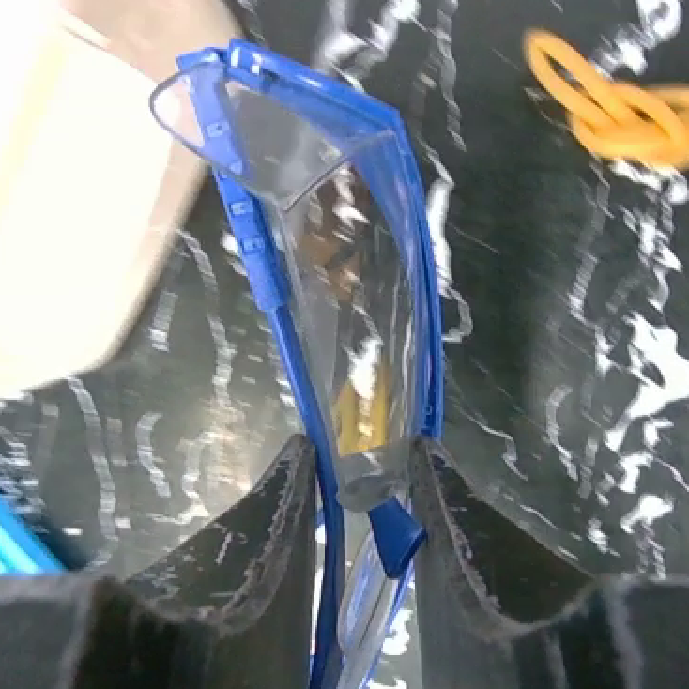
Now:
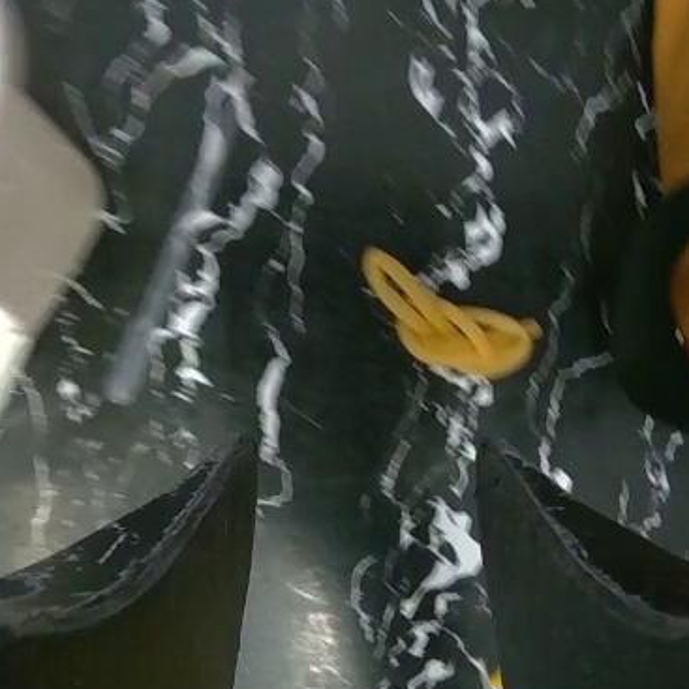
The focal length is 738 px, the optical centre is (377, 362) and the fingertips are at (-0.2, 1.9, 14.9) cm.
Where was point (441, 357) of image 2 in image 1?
[625, 148]
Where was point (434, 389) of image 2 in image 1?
[618, 192]
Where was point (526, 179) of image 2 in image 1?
out of view
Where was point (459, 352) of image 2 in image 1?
[645, 139]
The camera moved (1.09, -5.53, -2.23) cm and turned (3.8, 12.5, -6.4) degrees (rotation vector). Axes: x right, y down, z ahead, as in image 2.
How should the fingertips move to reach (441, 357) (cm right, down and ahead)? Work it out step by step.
Same point in image 1: (625, 148)
Lens distortion: small
With the camera's turn undone = (625, 148) rotated by (-3.8, -12.5, 6.4) degrees = (471, 228)
Shift in y = 228 - 357 = -129 px
Pixels from centre = 228 - 362 = -134 px
Depth = (focal length * move down - pixels from centre * move ahead) / shift = (738 * (-5.53) - (-134) * (-2.23)) / (-129) = (-4081.14 - 298.82) / (-129) = -4379.96 / (-129) = 34.0 cm
Right of the camera = (x - centre x) * depth / focal length = (441 - 377) * 34.0 / 738 = 2.9 cm
Down from the camera = (y - centre y) * depth / focal length = (357 - 362) * 34.0 / 738 = -0.2 cm
From the fingertips = (right, down, depth) - fingertips = (2.9, -0.2, 34.0) - (-0.2, 1.9, 14.9) = (3.1, -2.1, 19.1) cm
If I closed now, would that point be between the fingertips? no
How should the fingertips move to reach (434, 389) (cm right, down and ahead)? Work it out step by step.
Same point in image 1: (618, 192)
Lens distortion: small
With the camera's turn undone = (618, 192) rotated by (-3.8, -12.5, 6.4) degrees = (461, 267)
Shift in y = 267 - 389 = -122 px
Pixels from centre = 267 - 362 = -95 px
Depth = (focal length * move down - pixels from centre * move ahead) / shift = (738 * (-5.53) - (-95) * (-2.23)) / (-122) = (-4081.14 - 211.85) / (-122) = -4292.99 / (-122) = 35.2 cm
Right of the camera = (x - centre x) * depth / focal length = (434 - 377) * 35.2 / 738 = 2.7 cm
Down from the camera = (y - centre y) * depth / focal length = (389 - 362) * 35.2 / 738 = 1.3 cm
From the fingertips = (right, down, depth) - fingertips = (2.7, 1.3, 35.2) - (-0.2, 1.9, 14.9) = (2.9, -0.6, 20.3) cm
If I closed now, would that point be between the fingertips? no
